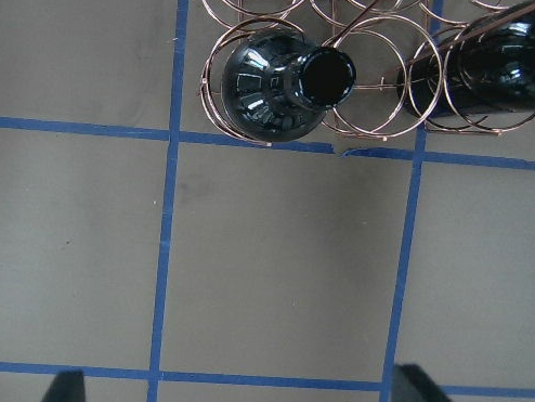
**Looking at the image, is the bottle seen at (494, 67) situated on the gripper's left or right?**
Right.

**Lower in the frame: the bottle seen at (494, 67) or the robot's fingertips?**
The robot's fingertips.

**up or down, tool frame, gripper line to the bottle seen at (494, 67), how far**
Up: 12.4 cm.

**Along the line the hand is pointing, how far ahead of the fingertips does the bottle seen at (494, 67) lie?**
17.5 cm.

